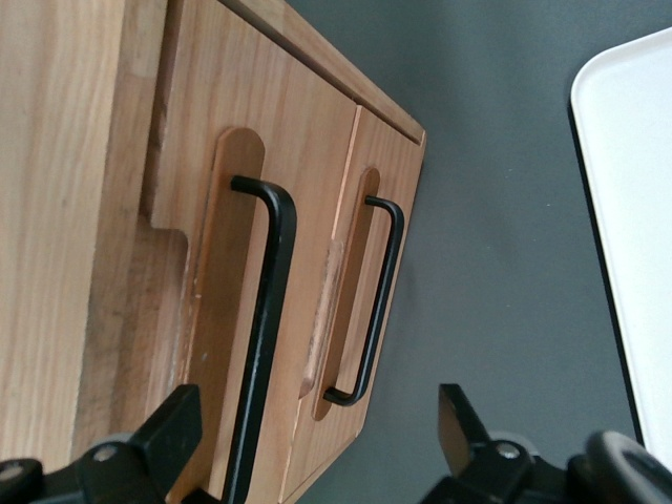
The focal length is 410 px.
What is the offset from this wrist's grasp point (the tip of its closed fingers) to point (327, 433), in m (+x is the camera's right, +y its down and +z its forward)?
(-0.003, 0.110, 0.210)

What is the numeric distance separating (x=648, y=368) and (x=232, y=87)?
38.8 cm

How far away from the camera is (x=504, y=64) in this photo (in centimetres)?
38.7

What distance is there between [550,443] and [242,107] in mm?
398

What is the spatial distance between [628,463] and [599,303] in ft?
1.03

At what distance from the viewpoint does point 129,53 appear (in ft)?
0.42

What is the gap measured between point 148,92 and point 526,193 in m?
0.34

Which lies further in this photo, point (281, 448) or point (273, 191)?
point (281, 448)

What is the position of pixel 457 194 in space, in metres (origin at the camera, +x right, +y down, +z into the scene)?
(0.119, -0.059, 0.413)

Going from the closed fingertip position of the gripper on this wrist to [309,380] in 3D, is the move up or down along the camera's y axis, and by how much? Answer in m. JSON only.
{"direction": "down", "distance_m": 0.045}

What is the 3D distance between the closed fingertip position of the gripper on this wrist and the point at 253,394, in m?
0.04

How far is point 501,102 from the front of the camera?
1.278 feet

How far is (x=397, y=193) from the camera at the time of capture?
14.77 inches

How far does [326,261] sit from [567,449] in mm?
295

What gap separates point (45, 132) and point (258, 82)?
3.46 inches

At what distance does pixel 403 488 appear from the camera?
45.0cm

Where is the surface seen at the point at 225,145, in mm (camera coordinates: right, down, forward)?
(-49, -45, 171)

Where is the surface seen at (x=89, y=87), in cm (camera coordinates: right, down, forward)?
(-8.3, -5.5, 13.3)

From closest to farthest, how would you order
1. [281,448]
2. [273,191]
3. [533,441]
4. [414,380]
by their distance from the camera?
[273,191] → [281,448] → [533,441] → [414,380]

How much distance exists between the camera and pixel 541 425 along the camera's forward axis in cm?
38.2

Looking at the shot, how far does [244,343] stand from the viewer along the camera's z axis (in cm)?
21.1

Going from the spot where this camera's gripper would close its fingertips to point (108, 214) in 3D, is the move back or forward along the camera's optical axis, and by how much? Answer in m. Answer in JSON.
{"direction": "back", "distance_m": 0.019}

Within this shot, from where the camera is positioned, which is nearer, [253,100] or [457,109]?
[253,100]

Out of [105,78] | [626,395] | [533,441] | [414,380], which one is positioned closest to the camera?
[105,78]

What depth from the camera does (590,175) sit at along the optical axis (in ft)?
1.17

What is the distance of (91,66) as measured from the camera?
132mm

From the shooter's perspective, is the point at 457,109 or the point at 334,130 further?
the point at 457,109
